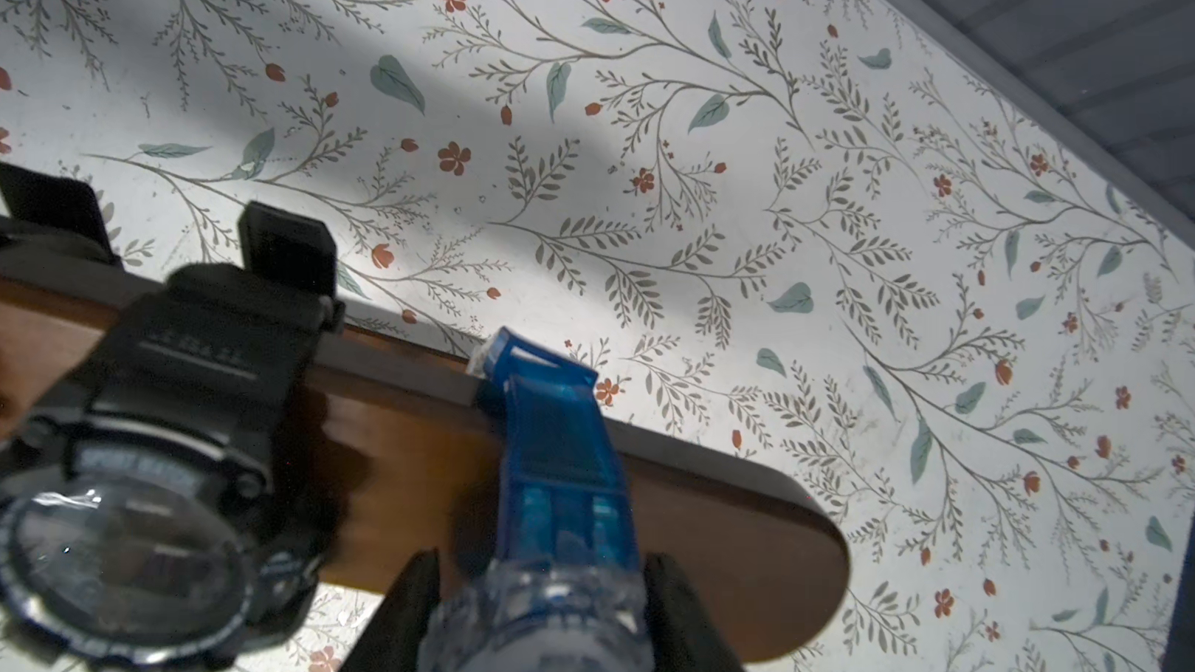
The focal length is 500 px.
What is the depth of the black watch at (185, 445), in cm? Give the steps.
True span ≈ 4.7 cm
Edges: (90, 354), (316, 569)
Span in pixels = √((316 - 90)² + (569 - 354)²) = 312 px
Distance from the camera = focal length · true span / span in pixels = 500 · 4.7 / 312 = 7.5 cm
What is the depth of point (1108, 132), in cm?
40.2
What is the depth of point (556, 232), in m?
0.272
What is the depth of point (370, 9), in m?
0.254
